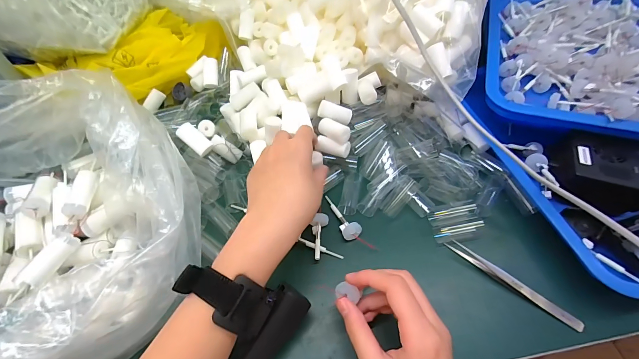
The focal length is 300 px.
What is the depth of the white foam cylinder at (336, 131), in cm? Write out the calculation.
Opposite edges: (319, 122), (349, 138)
Actual span across the view ≈ 4.1 cm
Span in the image = sqrt((349 - 319)^2 + (138 - 122)^2) = 34 px
Distance from the camera = focal length * actual span / span in the image = 300 * 4.1 / 34 = 36.2 cm
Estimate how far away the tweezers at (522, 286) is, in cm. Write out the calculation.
Opposite edges: (448, 243), (583, 329)
Actual span across the view ≈ 15.5 cm
Span in the image = sqrt((583 - 448)^2 + (329 - 243)^2) = 160 px
Distance from the camera = focal length * actual span / span in the image = 300 * 15.5 / 160 = 29.1 cm
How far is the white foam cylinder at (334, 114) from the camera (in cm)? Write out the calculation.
Opposite edges: (318, 107), (351, 118)
Actual span across the view ≈ 4.3 cm
Span in the image = sqrt((351 - 318)^2 + (118 - 107)^2) = 35 px
Distance from the camera = focal length * actual span / span in the image = 300 * 4.3 / 35 = 36.9 cm
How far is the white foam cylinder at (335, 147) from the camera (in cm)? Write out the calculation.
Opposite edges: (316, 142), (350, 151)
Actual span across the view ≈ 4.2 cm
Span in the image = sqrt((350 - 316)^2 + (151 - 142)^2) = 35 px
Distance from the camera = focal length * actual span / span in the image = 300 * 4.2 / 35 = 36.0 cm
